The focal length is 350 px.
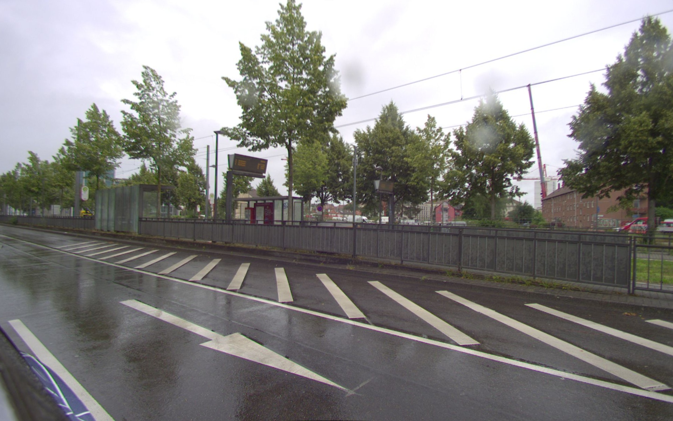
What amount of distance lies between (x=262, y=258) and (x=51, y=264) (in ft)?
21.9

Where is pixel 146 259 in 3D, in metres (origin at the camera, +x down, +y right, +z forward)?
(1.66, -6.38, 12.08)

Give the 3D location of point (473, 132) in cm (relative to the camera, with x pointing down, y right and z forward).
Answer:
(-602, 1156, 2836)

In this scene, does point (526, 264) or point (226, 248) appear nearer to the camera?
point (526, 264)

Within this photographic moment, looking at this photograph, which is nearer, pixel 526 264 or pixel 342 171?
pixel 526 264

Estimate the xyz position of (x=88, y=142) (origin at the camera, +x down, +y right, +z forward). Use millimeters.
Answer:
(-4619, -17427, 25084)

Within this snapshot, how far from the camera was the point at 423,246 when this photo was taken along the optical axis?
812 centimetres

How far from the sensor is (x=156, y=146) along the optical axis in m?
17.5

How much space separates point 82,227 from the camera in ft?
82.7

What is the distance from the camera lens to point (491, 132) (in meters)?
27.9

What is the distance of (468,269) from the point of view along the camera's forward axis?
7.39 meters

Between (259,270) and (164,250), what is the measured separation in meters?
5.74

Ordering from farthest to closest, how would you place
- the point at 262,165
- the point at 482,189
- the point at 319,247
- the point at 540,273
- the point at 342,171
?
the point at 342,171
the point at 482,189
the point at 262,165
the point at 319,247
the point at 540,273

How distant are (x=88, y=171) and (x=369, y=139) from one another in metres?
23.7

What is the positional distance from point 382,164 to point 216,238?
22639mm

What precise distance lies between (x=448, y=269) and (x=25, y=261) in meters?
13.9

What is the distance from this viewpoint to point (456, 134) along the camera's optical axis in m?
29.5

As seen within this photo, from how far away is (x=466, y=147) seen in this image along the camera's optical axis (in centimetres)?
2821

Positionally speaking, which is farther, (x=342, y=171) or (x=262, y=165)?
(x=342, y=171)

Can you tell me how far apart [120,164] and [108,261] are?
52.0 ft

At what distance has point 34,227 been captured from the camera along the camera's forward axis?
35.3 meters

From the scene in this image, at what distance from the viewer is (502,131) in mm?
27623

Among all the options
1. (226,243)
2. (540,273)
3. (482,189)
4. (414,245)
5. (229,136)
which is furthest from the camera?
(482,189)
